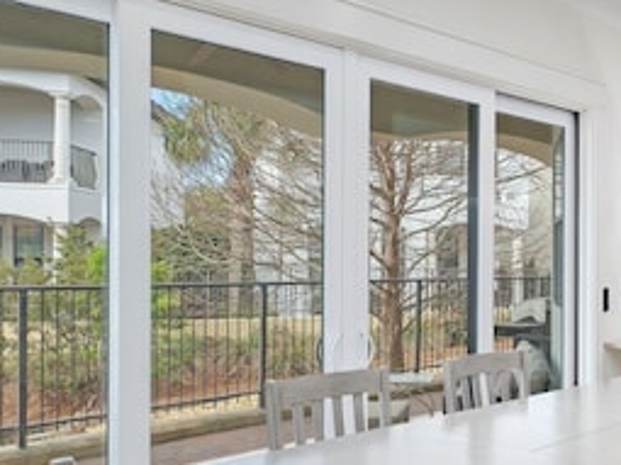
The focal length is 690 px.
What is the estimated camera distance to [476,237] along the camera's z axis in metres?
3.32

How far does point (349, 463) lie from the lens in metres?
1.75

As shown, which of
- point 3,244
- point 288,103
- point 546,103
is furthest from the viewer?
point 546,103

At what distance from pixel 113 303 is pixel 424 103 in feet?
5.23

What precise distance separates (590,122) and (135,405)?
2.76m

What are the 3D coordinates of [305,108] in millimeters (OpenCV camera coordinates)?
(6, -486, 2849)

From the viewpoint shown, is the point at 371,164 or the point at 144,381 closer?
the point at 144,381

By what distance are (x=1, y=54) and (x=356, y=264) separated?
1.35 meters

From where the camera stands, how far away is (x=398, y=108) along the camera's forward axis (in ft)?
10.2

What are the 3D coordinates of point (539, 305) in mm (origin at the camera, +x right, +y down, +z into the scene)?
(1262, 404, 3629)

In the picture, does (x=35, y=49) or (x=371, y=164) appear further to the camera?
(x=371, y=164)

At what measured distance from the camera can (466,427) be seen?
204cm

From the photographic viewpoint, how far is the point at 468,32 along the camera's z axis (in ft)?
10.4

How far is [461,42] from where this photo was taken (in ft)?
10.3

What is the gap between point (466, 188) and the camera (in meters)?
3.33

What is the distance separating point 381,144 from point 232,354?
108 cm

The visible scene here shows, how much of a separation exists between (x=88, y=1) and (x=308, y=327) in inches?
52.5

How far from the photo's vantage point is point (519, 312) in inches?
139

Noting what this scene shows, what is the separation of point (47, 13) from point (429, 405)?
6.99ft

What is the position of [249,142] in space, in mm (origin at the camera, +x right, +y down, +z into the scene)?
(-199, -333, 2760)

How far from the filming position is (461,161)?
3.32 metres

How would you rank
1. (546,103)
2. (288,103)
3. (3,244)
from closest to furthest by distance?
(3,244), (288,103), (546,103)

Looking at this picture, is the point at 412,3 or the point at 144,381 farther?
the point at 412,3
